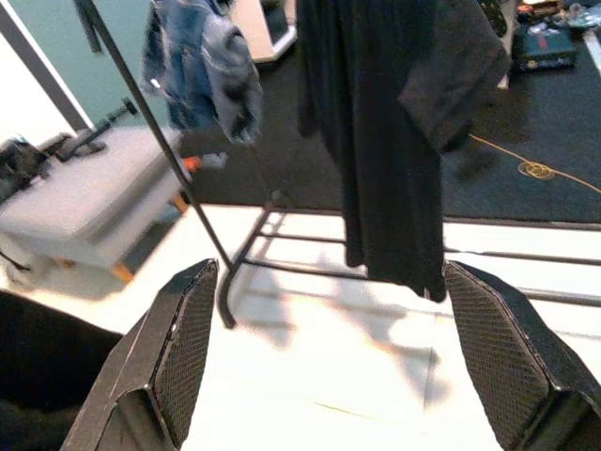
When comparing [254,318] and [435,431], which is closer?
[435,431]

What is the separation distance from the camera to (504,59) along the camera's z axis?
0.358 meters

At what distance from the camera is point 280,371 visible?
2.974ft

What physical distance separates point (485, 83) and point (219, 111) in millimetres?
388

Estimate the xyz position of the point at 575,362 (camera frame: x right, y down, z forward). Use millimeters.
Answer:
(52, 26, 72)

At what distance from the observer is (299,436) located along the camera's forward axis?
80.2 centimetres

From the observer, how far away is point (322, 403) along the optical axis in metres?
0.825

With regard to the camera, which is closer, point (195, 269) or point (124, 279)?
point (195, 269)

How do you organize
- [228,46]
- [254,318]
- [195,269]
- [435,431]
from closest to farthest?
1. [195,269]
2. [228,46]
3. [435,431]
4. [254,318]

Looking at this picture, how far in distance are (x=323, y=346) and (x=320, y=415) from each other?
161mm

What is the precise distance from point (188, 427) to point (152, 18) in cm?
71.5

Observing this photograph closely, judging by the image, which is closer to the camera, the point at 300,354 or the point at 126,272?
the point at 300,354

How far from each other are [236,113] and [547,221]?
36.56 inches

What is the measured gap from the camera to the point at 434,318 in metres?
0.908

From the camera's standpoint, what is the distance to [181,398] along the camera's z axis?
0.259ft

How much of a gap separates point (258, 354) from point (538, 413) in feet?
3.102

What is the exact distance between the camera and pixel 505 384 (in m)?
0.081

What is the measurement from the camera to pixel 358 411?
2.605 feet

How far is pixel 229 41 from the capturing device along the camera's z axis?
0.502 metres

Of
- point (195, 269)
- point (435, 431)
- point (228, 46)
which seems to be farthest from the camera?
point (435, 431)

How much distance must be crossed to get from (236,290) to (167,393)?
1099 mm

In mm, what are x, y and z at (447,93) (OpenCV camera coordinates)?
(153, -134, 392)

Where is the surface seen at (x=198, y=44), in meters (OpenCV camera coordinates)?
(-0.144, -0.253, 0.537)
